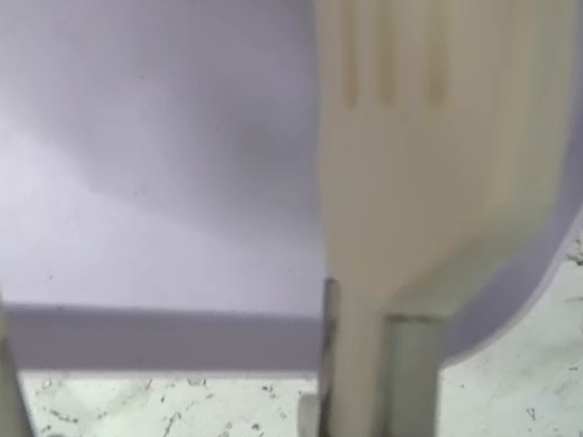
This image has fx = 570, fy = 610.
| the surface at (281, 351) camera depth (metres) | 0.154 |
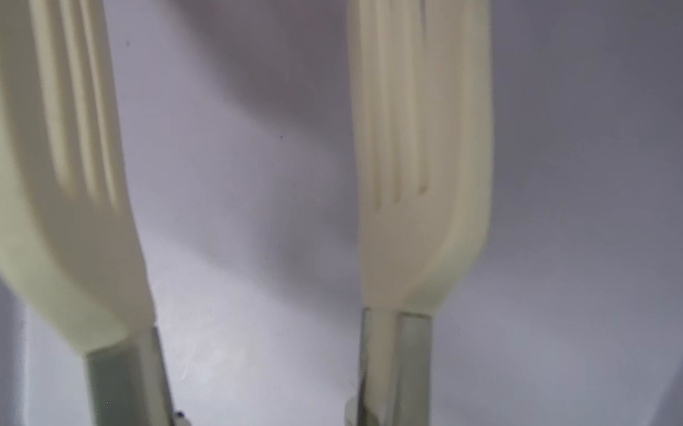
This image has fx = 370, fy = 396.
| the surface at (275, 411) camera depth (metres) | 0.144 |
